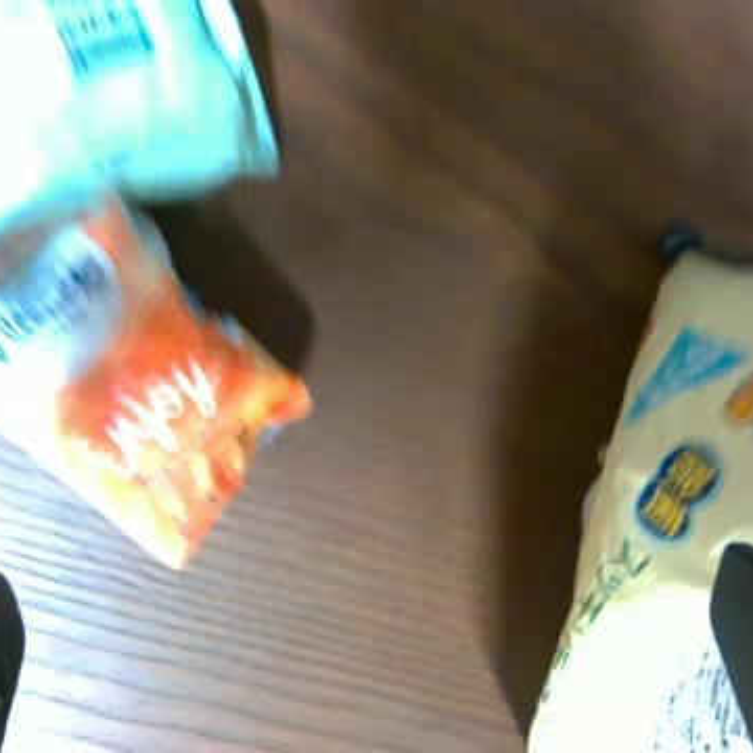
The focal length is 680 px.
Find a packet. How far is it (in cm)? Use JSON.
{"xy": [130, 388], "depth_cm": 13.8}
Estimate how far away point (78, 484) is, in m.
0.144
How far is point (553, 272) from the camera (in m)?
0.206
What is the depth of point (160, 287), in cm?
14.3
